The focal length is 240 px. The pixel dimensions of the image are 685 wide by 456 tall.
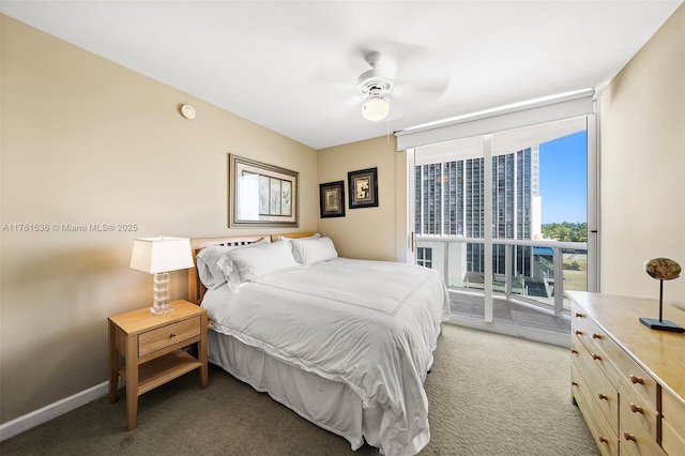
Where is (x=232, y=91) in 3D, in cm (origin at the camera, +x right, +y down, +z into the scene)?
(-104, -129, 229)

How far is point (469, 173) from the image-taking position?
11.3 ft

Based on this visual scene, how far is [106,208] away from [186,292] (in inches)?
37.5

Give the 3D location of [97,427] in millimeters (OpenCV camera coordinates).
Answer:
(-1547, 1262, 1535)

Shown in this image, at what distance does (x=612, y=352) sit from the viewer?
114cm

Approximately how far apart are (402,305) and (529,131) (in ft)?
8.94

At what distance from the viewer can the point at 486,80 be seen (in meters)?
2.12

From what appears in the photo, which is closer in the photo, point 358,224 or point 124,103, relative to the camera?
point 124,103

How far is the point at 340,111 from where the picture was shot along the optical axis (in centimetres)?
269

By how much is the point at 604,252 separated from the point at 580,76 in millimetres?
1586

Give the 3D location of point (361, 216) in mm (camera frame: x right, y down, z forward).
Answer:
(282, -169, 3648)

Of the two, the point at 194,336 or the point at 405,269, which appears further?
the point at 405,269

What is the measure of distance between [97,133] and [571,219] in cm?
443

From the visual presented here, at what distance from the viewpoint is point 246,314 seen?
5.98 ft

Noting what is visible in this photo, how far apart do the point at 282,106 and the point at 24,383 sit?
2841 millimetres

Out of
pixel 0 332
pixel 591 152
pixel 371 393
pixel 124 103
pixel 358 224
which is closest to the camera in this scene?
pixel 371 393

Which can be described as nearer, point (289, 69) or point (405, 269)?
point (289, 69)

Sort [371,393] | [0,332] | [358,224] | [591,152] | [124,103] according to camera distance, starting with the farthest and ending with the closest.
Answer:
[358,224] → [591,152] → [124,103] → [0,332] → [371,393]

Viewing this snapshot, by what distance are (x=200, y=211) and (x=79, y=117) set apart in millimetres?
1052

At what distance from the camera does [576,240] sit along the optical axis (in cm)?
265

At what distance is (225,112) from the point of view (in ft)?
8.72

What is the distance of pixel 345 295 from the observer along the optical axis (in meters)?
1.71

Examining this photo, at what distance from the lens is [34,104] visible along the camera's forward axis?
1.56 meters
